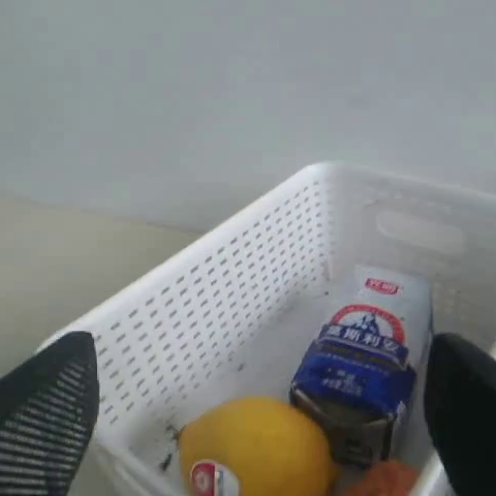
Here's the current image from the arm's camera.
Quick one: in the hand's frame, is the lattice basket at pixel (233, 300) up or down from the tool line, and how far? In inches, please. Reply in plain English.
The TCP, moving up or down in the end effector's frame to center on the lattice basket at pixel (233, 300), needs to go 2.6 in down.
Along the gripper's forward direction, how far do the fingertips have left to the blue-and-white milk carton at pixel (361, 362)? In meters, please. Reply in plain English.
The forward distance from the fingertips along the tool axis to the blue-and-white milk carton at pixel (361, 362) is 0.091 m.
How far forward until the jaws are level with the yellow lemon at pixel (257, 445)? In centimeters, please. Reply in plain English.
The approach-axis offset between the TCP and the yellow lemon at pixel (257, 445) is 5.5 cm.
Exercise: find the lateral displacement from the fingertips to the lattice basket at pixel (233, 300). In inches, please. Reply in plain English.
The side-to-side move that centers the gripper on the lattice basket at pixel (233, 300) is 0.5 in left.
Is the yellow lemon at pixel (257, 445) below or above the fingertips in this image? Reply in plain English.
In the image, the yellow lemon at pixel (257, 445) is below the fingertips.
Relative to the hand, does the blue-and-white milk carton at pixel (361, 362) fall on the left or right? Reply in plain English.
From the hand's current position, the blue-and-white milk carton at pixel (361, 362) is to the right.
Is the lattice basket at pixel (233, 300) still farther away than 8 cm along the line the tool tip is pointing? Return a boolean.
True
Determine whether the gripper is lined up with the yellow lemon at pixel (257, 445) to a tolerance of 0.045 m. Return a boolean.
False
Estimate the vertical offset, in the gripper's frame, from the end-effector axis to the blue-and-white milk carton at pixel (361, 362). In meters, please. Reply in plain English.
The TCP, moving up or down in the tool frame to center on the blue-and-white milk carton at pixel (361, 362), needs to go 0.064 m down.
